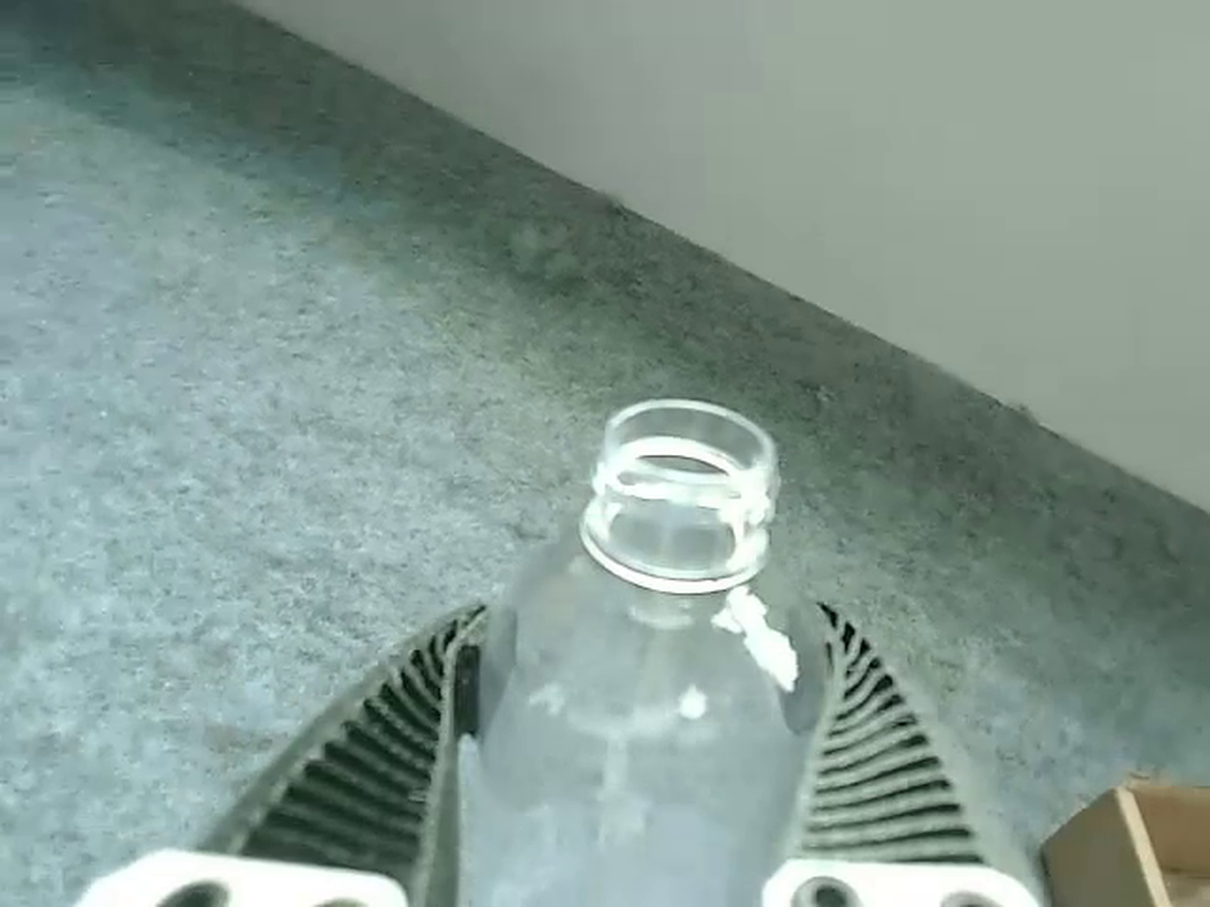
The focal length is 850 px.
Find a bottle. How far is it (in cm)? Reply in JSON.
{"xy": [653, 690], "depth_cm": 9.3}
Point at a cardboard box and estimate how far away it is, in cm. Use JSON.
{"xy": [1137, 849], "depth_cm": 22.6}
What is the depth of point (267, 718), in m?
0.238
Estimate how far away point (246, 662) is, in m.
0.248
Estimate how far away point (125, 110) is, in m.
0.435
